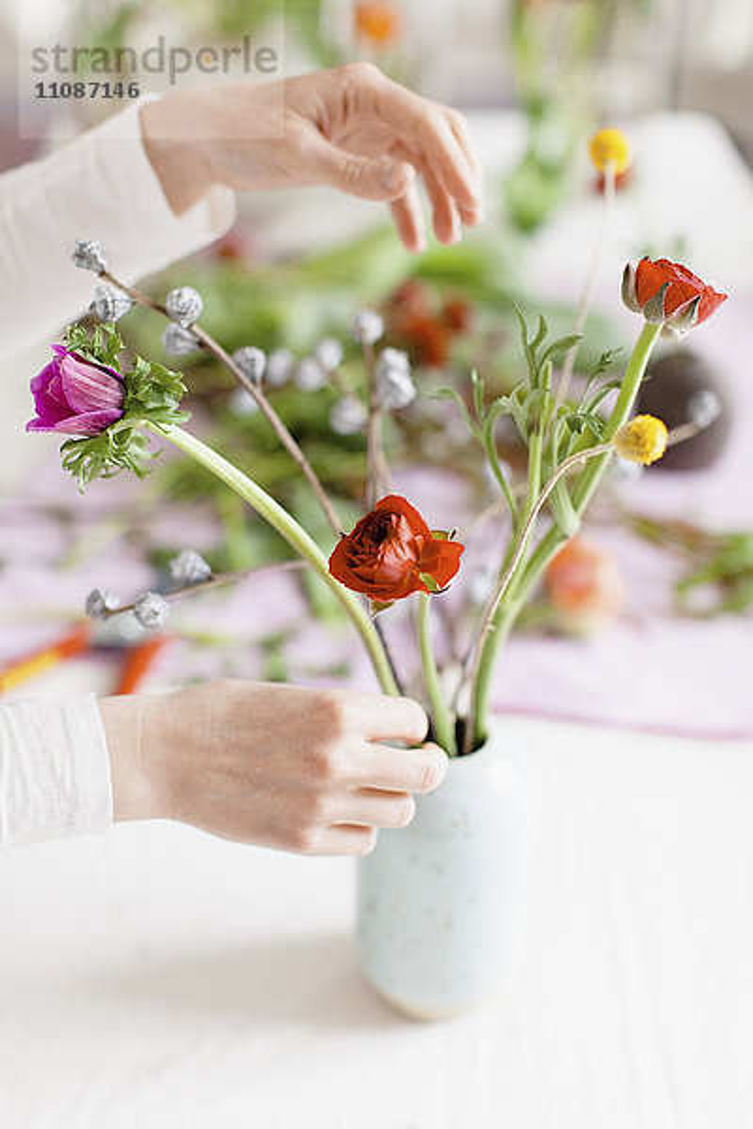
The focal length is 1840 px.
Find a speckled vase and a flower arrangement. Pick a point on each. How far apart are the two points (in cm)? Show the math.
Speckled vase: pixel (452, 889), depth ≈ 86.5 cm
Flower arrangement: pixel (390, 520), depth ≈ 69.5 cm
Gap across the image ≈ 17.2 cm
Depth gap = 86.5 - 69.5 = 17.0 cm
Straight-line distance = sqrt(gap across the image^2 + depth gap^2) = sqrt(17.2^2 + 17.0^2) = 24.2 cm
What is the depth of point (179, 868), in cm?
99.7
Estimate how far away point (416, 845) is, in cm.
85.7
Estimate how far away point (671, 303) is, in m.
0.706
